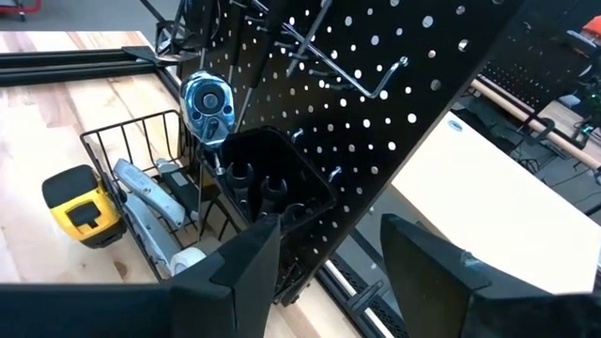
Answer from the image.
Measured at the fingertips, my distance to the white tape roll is 24 cm.
